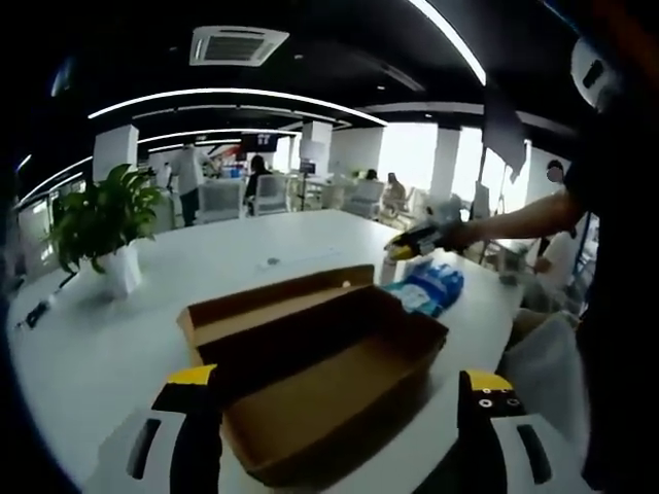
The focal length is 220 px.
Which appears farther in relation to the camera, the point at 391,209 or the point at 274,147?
the point at 391,209

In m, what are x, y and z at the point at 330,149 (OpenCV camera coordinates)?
(-0.331, -3.604, 5.778)

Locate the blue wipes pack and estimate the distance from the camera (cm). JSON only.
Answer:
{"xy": [427, 290], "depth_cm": 48.4}

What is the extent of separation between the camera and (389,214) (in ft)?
14.250

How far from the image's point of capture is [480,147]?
321.5 centimetres

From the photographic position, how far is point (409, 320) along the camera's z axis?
1.054 feet

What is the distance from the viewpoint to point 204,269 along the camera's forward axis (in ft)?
1.742

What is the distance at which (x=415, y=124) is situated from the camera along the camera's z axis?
406.7cm

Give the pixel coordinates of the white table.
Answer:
[93,350]

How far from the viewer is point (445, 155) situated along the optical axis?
3853mm

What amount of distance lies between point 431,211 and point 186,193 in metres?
2.857

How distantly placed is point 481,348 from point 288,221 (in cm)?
94.6

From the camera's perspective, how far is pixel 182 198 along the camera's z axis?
7.100 feet

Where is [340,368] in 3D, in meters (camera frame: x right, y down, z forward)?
(-0.001, 0.149, 0.307)

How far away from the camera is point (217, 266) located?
557 millimetres

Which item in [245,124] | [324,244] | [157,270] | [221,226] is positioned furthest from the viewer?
[245,124]

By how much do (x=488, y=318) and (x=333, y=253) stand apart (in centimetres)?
51.1

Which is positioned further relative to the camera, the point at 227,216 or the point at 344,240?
the point at 227,216

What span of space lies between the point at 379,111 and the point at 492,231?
5095mm
